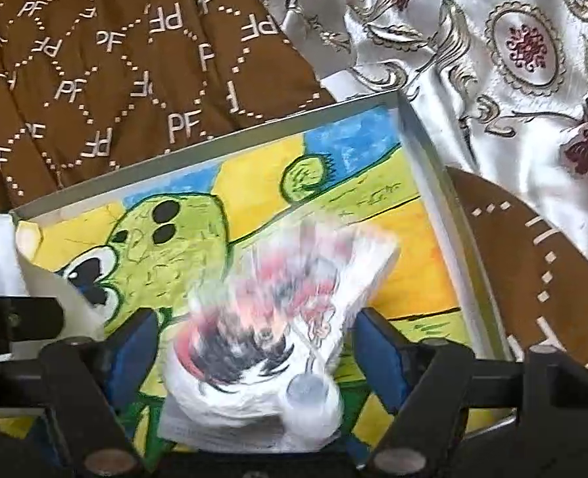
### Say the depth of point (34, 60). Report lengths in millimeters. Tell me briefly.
Point (34, 60) appears at a camera distance of 429 millimeters.

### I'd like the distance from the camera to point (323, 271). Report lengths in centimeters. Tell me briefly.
Relative to the camera, point (323, 271) sits at a depth of 15.0 centimeters.

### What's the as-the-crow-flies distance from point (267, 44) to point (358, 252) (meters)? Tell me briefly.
Point (267, 44) and point (358, 252) sit about 0.274 meters from each other.

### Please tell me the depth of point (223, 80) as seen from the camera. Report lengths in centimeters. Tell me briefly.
The depth of point (223, 80) is 37.6 centimeters.

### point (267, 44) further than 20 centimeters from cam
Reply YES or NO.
YES

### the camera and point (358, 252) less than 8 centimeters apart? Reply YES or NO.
NO

